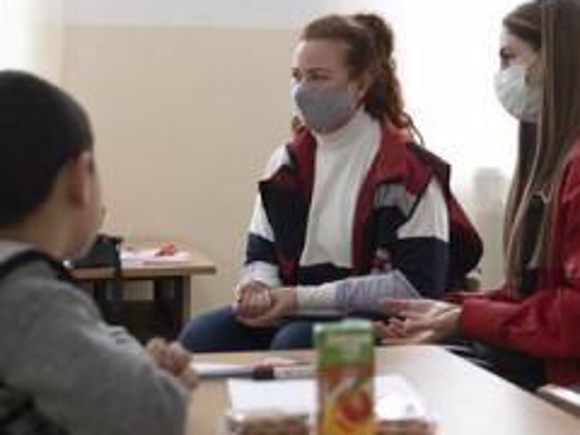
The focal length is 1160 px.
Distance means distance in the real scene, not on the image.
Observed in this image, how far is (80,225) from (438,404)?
1.83 ft

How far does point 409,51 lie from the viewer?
4480 mm

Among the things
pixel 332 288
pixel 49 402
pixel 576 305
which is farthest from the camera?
pixel 332 288

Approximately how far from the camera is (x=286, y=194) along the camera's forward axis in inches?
110

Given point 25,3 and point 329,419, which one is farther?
point 25,3

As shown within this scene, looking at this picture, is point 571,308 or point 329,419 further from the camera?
point 571,308

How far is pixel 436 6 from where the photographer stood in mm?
4471

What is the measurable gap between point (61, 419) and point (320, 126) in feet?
5.40

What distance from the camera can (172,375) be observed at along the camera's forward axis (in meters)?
1.51

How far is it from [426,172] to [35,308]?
1569 mm

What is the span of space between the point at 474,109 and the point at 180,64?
1163mm

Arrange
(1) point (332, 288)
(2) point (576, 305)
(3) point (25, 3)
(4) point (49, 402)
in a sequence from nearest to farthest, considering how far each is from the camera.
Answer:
1. (4) point (49, 402)
2. (2) point (576, 305)
3. (1) point (332, 288)
4. (3) point (25, 3)

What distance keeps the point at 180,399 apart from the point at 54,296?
0.65ft

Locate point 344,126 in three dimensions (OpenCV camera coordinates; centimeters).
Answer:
(13, -22, 281)

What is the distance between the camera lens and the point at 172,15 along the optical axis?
4403mm

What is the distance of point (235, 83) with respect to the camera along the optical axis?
445cm

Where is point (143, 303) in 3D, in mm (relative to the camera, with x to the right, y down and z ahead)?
(-527, 306, 4244)

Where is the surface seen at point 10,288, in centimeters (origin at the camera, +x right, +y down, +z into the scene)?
(-29, 7, 124)

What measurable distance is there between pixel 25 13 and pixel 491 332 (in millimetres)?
2616

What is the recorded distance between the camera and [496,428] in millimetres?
1486

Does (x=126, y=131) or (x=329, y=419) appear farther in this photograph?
(x=126, y=131)

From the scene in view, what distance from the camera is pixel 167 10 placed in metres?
4.40

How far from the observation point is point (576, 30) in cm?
234
